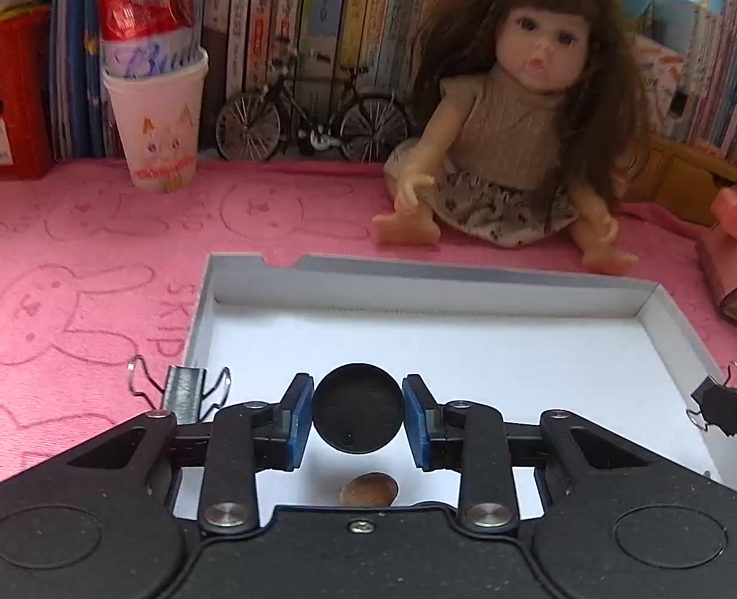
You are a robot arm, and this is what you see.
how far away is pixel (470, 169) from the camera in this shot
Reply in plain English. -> In this image, the depth of pixel (470, 169) is roughly 33.2 cm.
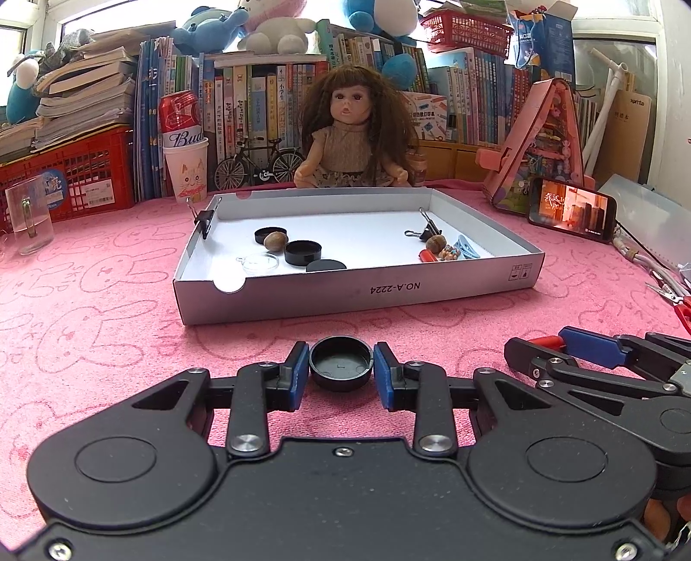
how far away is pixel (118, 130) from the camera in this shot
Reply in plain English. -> In this image, the depth of pixel (118, 130) is roughly 40.4 cm.
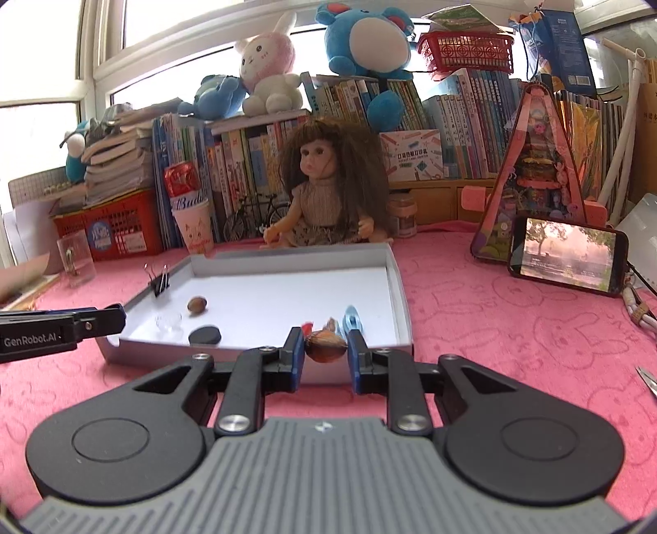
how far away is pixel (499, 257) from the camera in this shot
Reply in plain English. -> In this image, the depth of pixel (499, 257) is roughly 38.0 cm.
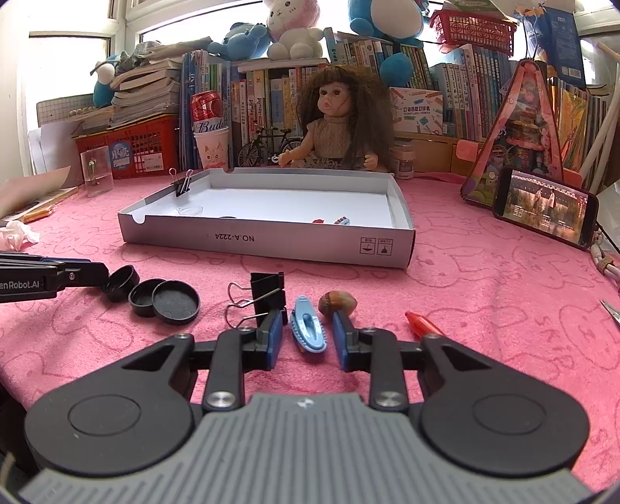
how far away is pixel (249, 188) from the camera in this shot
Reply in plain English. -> In this image, the depth of pixel (249, 188) is roughly 46.9 cm.
